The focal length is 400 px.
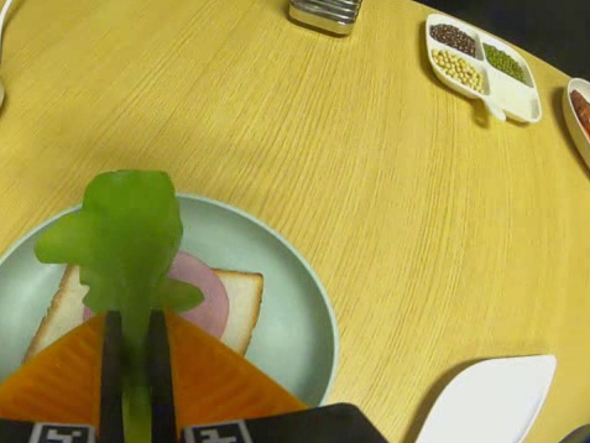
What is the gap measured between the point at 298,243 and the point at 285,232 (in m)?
0.013

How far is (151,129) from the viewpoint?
296 mm

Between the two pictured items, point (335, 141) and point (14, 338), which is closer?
point (14, 338)

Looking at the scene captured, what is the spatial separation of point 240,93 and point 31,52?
0.225m

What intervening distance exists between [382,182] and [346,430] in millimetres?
261

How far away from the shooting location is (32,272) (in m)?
0.197

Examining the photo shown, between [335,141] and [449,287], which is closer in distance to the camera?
[449,287]

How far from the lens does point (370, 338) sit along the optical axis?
0.259 m

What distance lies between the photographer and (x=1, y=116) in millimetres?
267

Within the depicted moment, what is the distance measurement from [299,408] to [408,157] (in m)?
0.282

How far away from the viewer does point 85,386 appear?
0.090 metres

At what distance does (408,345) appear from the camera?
261 millimetres

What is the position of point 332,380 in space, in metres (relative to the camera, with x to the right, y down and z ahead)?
(0.028, 0.098, 0.208)

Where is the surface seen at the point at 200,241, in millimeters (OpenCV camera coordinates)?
(-56, 15, 243)

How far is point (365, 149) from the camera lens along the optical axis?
1.087 ft

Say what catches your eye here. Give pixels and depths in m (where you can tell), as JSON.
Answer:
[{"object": "white leaf-shaped tray", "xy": [481, 421]}, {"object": "round wooden table", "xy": [403, 188], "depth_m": 0.320}, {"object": "pale green plate", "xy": [291, 287], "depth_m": 0.240}]

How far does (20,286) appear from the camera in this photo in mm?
192

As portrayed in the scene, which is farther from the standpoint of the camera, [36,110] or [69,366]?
[36,110]
